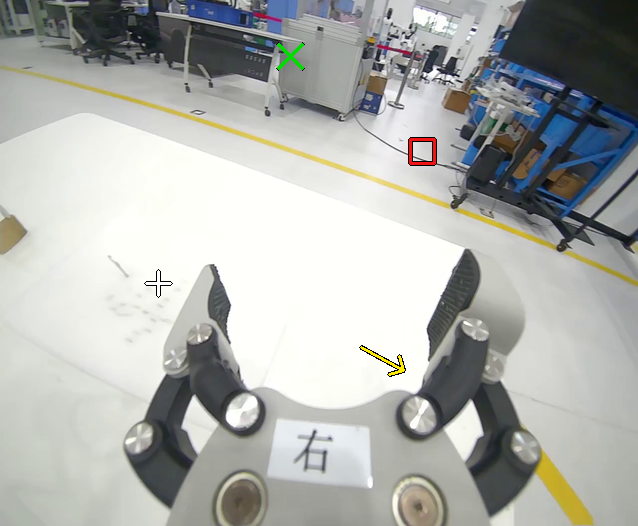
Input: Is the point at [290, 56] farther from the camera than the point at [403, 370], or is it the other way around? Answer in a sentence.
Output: I think the point at [290, 56].
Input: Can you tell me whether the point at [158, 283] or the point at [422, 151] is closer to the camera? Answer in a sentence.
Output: Pretty sure it's the point at [158, 283].
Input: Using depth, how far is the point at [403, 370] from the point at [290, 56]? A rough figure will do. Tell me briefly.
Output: Close to 3.3 metres.
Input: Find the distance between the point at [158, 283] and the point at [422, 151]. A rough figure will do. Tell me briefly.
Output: Roughly 3.0 metres.
